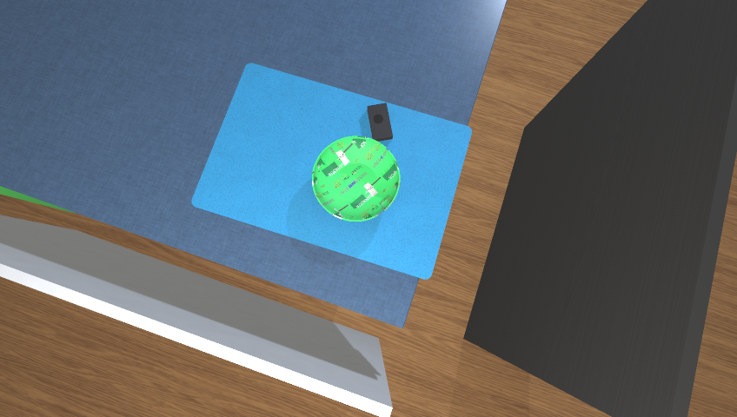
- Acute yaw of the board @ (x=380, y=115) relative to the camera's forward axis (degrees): 10
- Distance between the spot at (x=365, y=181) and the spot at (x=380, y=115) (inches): 5.8
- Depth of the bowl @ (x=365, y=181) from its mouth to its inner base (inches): 1.7
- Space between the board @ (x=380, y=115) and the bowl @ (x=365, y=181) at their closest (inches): 0.8
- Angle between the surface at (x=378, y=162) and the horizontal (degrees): 31
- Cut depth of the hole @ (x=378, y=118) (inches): 0.4
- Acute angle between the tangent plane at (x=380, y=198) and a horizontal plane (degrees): 31
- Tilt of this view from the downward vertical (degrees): 11
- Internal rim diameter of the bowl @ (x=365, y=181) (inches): 6.8
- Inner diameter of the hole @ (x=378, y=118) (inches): 0.8
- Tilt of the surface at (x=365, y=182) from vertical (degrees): 90
